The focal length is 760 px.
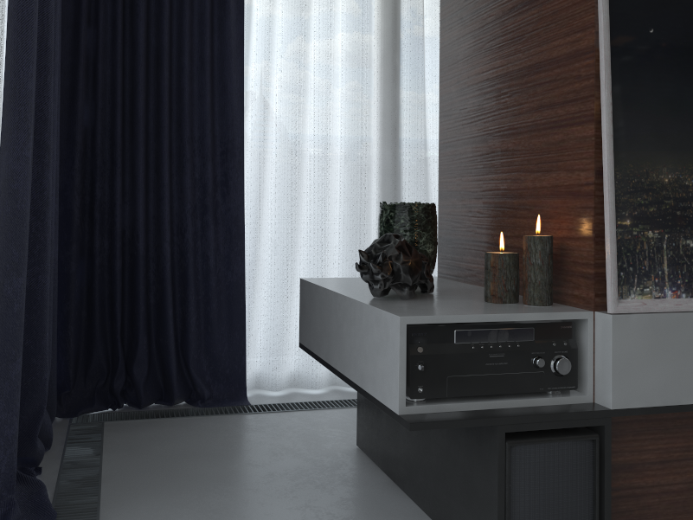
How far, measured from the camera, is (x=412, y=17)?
302 centimetres

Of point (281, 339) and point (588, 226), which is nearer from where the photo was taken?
point (588, 226)

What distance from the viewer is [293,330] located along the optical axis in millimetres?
2991

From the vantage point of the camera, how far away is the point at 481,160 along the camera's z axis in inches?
81.4

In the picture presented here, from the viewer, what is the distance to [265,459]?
2.22 metres

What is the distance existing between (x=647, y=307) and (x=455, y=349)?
1.34 ft

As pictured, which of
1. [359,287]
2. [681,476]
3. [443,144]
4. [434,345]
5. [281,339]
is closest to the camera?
[434,345]

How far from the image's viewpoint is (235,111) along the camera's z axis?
276 cm

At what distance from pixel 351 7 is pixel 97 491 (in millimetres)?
1983

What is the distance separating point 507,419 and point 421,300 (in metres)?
0.35

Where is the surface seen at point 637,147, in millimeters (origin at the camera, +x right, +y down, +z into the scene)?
(604, -234, 1586)

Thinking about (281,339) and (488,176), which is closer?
(488,176)

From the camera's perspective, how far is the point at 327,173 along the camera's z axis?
9.71ft

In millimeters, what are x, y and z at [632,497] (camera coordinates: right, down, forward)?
(595, 492, 1660)

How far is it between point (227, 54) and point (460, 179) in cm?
107

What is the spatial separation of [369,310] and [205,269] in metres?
1.26

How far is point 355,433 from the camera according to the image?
248 cm

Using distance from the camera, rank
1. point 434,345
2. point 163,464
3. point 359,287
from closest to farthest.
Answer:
1. point 434,345
2. point 359,287
3. point 163,464

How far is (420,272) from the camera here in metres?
1.75

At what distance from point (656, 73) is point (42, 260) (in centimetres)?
154

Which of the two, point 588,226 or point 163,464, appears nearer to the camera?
point 588,226

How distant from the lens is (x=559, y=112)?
5.58 ft

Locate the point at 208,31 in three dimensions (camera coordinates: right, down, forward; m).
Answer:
(-0.50, -0.82, 2.69)
